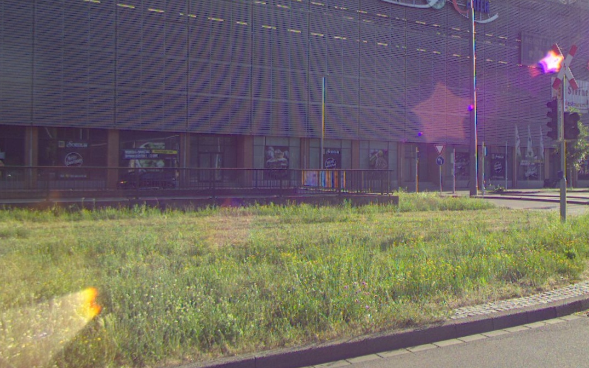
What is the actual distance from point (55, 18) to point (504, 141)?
149 ft

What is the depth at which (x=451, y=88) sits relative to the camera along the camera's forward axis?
55946 millimetres

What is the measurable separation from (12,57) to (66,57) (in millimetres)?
3298

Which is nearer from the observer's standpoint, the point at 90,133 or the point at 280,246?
the point at 280,246

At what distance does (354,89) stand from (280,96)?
25.0ft

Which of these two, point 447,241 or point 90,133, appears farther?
point 90,133

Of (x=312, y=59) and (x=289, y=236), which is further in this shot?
(x=312, y=59)

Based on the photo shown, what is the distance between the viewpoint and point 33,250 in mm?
8781

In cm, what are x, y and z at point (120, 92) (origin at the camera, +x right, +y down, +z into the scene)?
(-1319, -675, 4315)

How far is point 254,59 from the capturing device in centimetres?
4750

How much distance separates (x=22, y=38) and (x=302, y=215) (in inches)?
1303

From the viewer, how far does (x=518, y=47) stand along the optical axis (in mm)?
59346

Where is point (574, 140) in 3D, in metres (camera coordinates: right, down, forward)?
(27.71, -4.08, 50.35)

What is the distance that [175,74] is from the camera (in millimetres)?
44491

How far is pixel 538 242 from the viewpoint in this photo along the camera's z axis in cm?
913

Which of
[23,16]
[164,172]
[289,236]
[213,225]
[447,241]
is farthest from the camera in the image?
[23,16]

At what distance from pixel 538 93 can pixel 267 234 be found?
5879cm

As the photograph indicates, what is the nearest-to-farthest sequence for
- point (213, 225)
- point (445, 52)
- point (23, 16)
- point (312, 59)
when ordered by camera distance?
point (213, 225) → point (23, 16) → point (312, 59) → point (445, 52)

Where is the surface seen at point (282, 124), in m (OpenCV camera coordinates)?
(-0.91, -5.14, 48.34)

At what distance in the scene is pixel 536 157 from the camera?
58894 millimetres

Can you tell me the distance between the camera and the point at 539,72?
201ft

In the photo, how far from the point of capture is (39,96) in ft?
134

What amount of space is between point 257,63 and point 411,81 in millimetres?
16399
